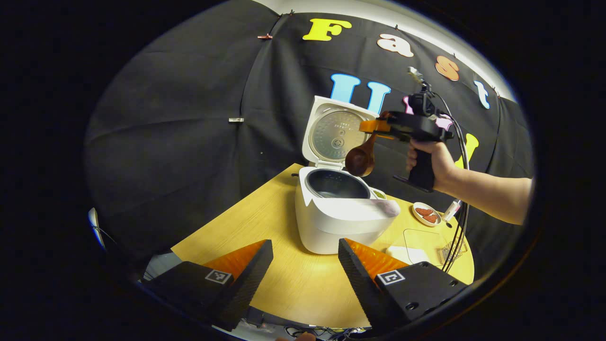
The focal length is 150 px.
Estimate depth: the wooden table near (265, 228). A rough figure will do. Along the camera's viewing axis, the wooden table near (265, 228) is 41 centimetres out.
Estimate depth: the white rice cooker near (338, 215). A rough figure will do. Along the camera's viewing axis, the white rice cooker near (338, 215) is 27 centimetres out.
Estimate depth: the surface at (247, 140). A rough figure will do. Along the camera's viewing axis, the surface at (247, 140) is 88 centimetres out.
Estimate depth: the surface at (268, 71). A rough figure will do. Along the camera's viewing axis, the surface at (268, 71) is 70 centimetres out.
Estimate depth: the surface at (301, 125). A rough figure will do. Along the camera's viewing axis, the surface at (301, 125) is 82 centimetres out.
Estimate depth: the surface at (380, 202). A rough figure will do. Along the camera's viewing axis, the surface at (380, 202) is 31 centimetres out.
